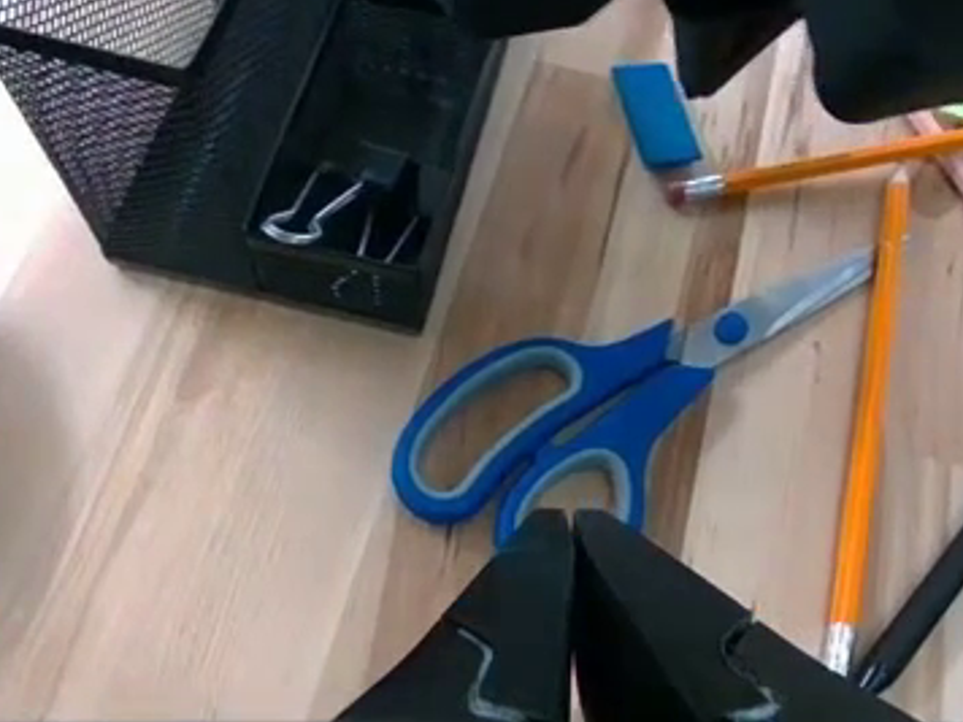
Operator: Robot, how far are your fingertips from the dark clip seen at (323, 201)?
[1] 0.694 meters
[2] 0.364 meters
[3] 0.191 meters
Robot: [3]
